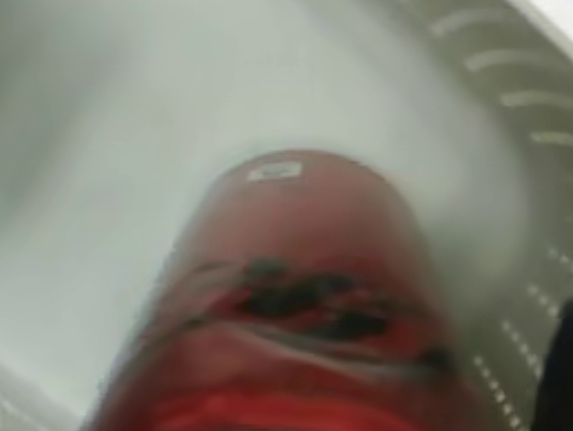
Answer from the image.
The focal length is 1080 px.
camera range to point (82, 383): 26.8 cm.
point (494, 348) observed depth: 26.0 cm.
sensor-to-point (76, 385) distance: 26.8 cm.
lens-to-point (38, 129) distance: 25.7 cm.
point (430, 142) camera distance: 25.3 cm.
